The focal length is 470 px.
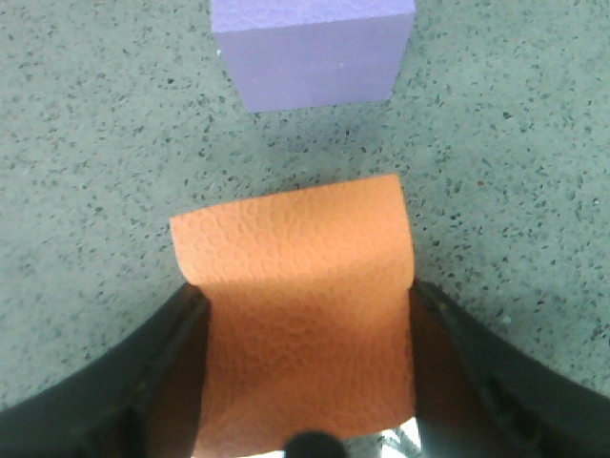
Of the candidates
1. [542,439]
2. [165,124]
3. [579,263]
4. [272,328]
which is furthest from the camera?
[165,124]

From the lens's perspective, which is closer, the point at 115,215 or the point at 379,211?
the point at 379,211

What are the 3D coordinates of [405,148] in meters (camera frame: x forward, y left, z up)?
(0.193, -0.041, 0.024)

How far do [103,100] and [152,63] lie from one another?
1.05 inches

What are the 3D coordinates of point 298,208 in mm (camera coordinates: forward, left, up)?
(115, 2, 0)

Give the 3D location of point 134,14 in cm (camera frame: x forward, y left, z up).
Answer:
(21.3, 7.7, 8.7)

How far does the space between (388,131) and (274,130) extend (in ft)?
0.156

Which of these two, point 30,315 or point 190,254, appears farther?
point 30,315

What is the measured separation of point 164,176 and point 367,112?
0.293 ft

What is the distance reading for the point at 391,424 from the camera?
111 mm

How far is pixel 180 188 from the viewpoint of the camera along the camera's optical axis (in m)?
0.195

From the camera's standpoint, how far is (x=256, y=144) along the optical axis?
7.74 inches

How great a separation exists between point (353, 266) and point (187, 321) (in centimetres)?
4.1

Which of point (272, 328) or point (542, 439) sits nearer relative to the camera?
point (542, 439)

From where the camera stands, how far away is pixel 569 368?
0.564 ft

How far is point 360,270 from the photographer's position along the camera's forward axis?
4.47 inches

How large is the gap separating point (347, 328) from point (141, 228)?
0.113 meters

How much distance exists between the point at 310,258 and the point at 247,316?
20 millimetres

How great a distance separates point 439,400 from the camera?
96 millimetres

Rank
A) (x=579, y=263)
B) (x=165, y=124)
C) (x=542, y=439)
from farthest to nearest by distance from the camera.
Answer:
(x=165, y=124) > (x=579, y=263) > (x=542, y=439)

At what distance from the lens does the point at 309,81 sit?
17.5 cm

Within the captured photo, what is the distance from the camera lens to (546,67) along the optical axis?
196 millimetres

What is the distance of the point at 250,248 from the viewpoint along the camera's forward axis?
0.114 meters
